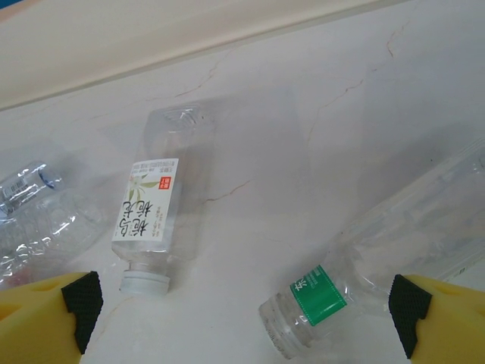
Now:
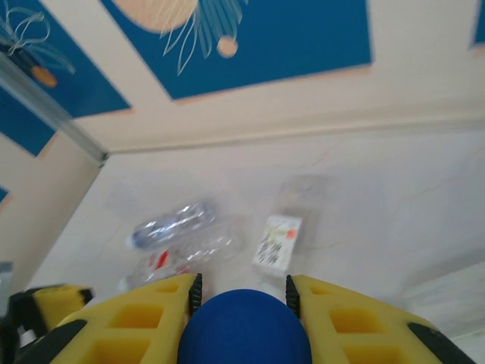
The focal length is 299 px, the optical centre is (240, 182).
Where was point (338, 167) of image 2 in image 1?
[231, 84]
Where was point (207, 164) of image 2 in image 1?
[57, 118]
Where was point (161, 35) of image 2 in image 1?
out of view
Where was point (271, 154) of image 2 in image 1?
[143, 86]
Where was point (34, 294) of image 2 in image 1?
out of view
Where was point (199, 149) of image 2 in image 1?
[47, 99]
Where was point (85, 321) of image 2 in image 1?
on the gripper
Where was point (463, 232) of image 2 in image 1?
[403, 133]
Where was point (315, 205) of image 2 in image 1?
[205, 139]
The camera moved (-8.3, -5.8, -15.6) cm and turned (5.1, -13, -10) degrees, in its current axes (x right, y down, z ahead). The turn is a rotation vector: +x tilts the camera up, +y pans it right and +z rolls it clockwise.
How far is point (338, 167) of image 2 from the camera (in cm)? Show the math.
Match in image 1: (231, 84)
Lens distortion: small
Corrected for the turn = (231, 84) rotated by (-5.1, 13, 10) degrees = (314, 116)
Shift in y = 116 - 167 = -51 px
Pixels from centre = 116 - 182 = -66 px
Depth = (focal length * move down - pixels from centre * move ahead) / shift = (299 * (-5.8) - (-66) * (-15.6)) / (-51) = (-1734.2 - 1029.6) / (-51) = -2763.8 / (-51) = 54.2 cm
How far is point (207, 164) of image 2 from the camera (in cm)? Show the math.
Match in image 1: (57, 118)
Lens distortion: small
Corrected for the turn = (57, 118) rotated by (-5.1, 13, 10) degrees = (152, 128)
Shift in x = 152 - 207 = -55 px
Pixels from centre = 152 - 240 = -88 px
Depth = (focal length * move right - pixels from centre * move ahead) / shift = (299 * (-8.3) - (-88) * (-15.6)) / (-55) = (-2481.7 - 1372.8) / (-55) = -3854.5 / (-55) = 70.1 cm
